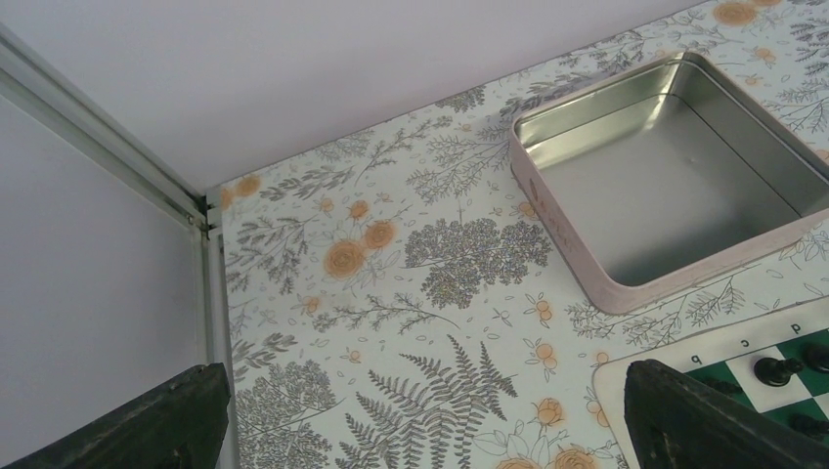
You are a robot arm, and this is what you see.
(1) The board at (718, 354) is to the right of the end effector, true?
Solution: Yes
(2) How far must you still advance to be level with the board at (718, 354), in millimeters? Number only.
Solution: 171
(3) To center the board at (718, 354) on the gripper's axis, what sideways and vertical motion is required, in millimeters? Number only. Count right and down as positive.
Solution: [216, 137]
